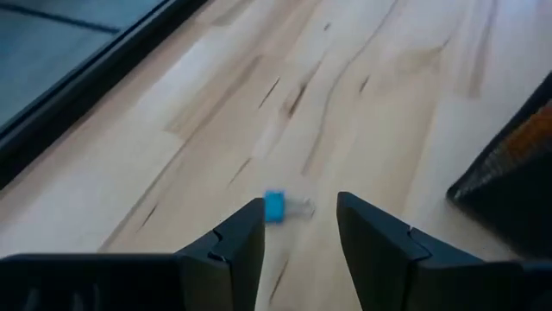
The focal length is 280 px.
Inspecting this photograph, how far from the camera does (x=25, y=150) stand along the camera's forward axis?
18.6 centimetres

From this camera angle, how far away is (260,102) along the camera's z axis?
187mm

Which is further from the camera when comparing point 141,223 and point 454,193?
point 141,223

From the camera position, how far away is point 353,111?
17.0 cm

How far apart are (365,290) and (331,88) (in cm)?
13.4

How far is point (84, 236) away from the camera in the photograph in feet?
0.495

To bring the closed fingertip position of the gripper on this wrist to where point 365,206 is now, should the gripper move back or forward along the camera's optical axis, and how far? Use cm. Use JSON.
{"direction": "back", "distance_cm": 1.8}

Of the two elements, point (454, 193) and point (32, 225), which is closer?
point (454, 193)

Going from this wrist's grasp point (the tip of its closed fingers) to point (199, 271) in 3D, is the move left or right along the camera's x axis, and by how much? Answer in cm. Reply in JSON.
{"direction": "left", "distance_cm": 2.1}

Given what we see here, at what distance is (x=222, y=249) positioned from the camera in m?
0.062

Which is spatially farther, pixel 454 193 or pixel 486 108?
pixel 486 108

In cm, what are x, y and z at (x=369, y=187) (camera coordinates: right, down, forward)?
(4.6, 1.5, 14.1)

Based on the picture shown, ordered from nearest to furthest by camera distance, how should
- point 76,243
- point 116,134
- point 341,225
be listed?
point 341,225 → point 76,243 → point 116,134

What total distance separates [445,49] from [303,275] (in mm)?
175

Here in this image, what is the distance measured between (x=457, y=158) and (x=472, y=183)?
0.98 inches

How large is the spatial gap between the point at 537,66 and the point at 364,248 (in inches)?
7.02

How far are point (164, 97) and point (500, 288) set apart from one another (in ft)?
0.698

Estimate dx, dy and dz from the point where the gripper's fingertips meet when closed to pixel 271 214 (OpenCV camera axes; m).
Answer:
(-0.013, 0.009, 0.029)

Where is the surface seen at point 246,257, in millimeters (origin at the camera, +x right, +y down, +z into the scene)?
(-8, 24, 67)

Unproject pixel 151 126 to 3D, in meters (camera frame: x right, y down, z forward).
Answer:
(-0.087, -0.022, 0.191)

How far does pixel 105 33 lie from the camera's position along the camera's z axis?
203.1cm

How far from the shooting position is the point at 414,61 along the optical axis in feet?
0.611

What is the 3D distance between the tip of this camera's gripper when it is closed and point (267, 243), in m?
0.035

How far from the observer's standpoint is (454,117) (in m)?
0.156

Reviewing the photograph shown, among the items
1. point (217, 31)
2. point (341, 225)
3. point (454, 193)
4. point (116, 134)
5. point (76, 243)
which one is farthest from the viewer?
point (217, 31)

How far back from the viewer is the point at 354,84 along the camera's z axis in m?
0.183

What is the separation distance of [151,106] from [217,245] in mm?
170
